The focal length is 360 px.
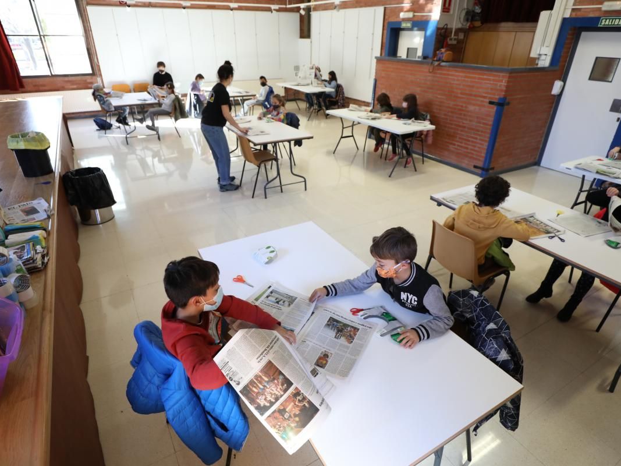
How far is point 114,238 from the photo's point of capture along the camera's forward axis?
12.4 ft

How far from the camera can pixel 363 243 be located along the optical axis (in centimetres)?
374

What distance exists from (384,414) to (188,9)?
10792 mm

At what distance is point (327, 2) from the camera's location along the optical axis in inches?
366

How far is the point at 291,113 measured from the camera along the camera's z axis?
6.06 meters

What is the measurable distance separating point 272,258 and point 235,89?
7981 mm

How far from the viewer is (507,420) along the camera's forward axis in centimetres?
161

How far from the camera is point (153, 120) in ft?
23.1

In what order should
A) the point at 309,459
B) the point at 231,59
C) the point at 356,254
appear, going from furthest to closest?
1. the point at 231,59
2. the point at 356,254
3. the point at 309,459

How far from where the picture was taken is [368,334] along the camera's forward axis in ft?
5.04

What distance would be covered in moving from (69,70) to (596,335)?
1109 centimetres

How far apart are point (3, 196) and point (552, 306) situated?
4151 millimetres

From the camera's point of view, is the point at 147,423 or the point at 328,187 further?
the point at 328,187

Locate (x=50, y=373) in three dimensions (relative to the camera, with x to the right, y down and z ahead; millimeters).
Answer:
(-856, 463, 1178)

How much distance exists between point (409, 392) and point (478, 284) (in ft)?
4.75

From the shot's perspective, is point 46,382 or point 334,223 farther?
point 334,223

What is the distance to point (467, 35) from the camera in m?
7.68

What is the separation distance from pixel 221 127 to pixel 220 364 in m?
3.96

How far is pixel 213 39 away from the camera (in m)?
9.79

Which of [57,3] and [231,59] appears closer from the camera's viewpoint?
[57,3]

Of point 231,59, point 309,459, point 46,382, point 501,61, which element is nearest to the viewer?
point 46,382

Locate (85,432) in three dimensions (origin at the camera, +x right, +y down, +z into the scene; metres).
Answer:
(-0.98, 0.87, 1.56)

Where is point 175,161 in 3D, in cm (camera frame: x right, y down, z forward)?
(-227, -120, 605)
